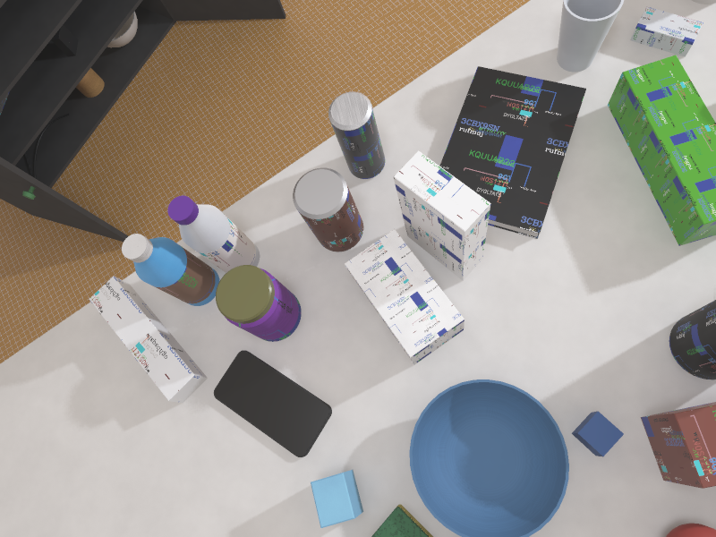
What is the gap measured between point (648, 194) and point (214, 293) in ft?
1.907

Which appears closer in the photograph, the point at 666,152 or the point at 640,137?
the point at 666,152

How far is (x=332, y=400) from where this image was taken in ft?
2.170

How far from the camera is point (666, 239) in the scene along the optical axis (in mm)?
650

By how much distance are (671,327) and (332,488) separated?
0.431m

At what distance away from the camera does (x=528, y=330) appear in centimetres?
64.6

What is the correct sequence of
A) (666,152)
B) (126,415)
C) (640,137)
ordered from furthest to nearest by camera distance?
1. (126,415)
2. (640,137)
3. (666,152)

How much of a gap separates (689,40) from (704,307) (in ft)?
1.240

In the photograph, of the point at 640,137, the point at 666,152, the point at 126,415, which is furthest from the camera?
the point at 126,415

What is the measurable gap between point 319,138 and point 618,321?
1196mm

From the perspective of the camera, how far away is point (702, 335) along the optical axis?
52.8cm

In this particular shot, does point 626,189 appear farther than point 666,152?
Yes

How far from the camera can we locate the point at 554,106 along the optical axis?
708mm

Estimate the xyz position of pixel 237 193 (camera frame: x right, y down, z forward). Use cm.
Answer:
(-37.2, -23.1, 163.6)

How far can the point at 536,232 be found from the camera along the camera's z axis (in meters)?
0.661

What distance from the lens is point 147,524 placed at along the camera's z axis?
2.149 ft

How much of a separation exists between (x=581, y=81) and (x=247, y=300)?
0.542 meters

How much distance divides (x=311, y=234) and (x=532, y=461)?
0.397m

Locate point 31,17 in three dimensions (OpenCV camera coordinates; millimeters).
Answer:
(-964, -742, 1566)

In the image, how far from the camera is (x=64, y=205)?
137.7cm

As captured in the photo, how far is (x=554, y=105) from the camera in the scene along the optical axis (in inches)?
27.92

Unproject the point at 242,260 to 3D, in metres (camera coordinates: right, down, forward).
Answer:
(-0.151, -0.010, 0.695)
